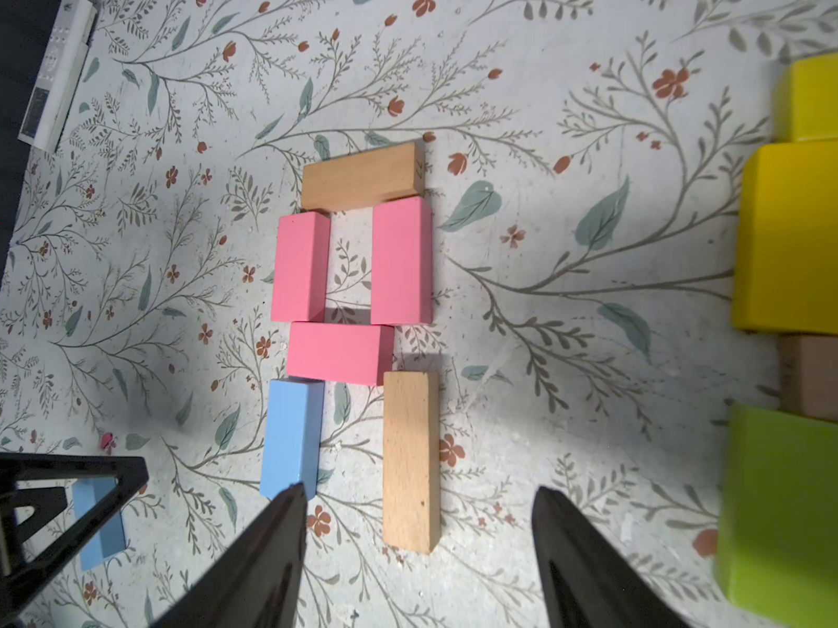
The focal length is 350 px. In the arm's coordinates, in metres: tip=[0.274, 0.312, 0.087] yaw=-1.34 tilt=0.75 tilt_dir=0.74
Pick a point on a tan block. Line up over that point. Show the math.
Tan block: at (411, 456)
Where the gripper would land: (492, 454)
Gap right in the image ≈ -0.036 m
Gap up in the image ≈ -0.001 m
Image right, in the arm's axes = (cos(yaw), sin(yaw)) = (cos(-1.34), sin(-1.34)) = (0.229, -0.973)
Image up, in the arm's axes = (-sin(yaw), cos(yaw)) = (0.973, 0.229)
Move = gap right × image right + gap up × image up = -0.036 × (0.229, -0.973) + (-0.001) × (0.973, 0.229) = (-0.009, 0.035) m
Target = tip + move = (0.274, 0.312) + (-0.009, 0.035) = (0.265, 0.347) m
Distance to move = √((-0.009)² + 0.035²) = 0.036 m
Lined up already (within 0.02 m)? 0.036 ≥ 0.02, so no
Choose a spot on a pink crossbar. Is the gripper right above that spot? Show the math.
Pink crossbar: at (340, 354)
Where the gripper would land: (492, 454)
Gap right in the image ≈ -0.077 m
Gap up in the image ≈ 0.044 m
Image right, in the arm's axes = (cos(yaw), sin(yaw)) = (cos(-1.34), sin(-1.34)) = (0.229, -0.973)
Image up, in the arm's axes = (-sin(yaw), cos(yaw)) = (0.973, 0.229)
Move = gap right × image right + gap up × image up = -0.077 × (0.229, -0.973) + 0.044 × (0.973, 0.229) = (0.025, 0.085) m
Target = tip + move = (0.274, 0.312) + (0.025, 0.085) = (0.299, 0.397) m
Distance to move = √(0.025² + 0.085²) = 0.089 m
Lined up (within 0.02 m)? 0.089 ≥ 0.02, so no
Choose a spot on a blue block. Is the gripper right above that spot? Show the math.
Blue block: at (290, 435)
Where the gripper would land: (492, 454)
Gap right in the image ≈ -0.109 m
Gap up in the image ≈ 0.002 m
Image right, in the arm's axes = (cos(yaw), sin(yaw)) = (cos(-1.34), sin(-1.34)) = (0.229, -0.973)
Image up, in the arm's axes = (-sin(yaw), cos(yaw)) = (0.973, 0.229)
Move = gap right × image right + gap up × image up = -0.109 × (0.229, -0.973) + 0.002 × (0.973, 0.229) = (-0.023, 0.107) m
Target = tip + move = (0.274, 0.312) + (-0.023, 0.107) = (0.251, 0.419) m
Distance to move = √((-0.023)² + 0.107²) = 0.109 m
Lined up (within 0.02 m)? 0.109 ≥ 0.02, so no
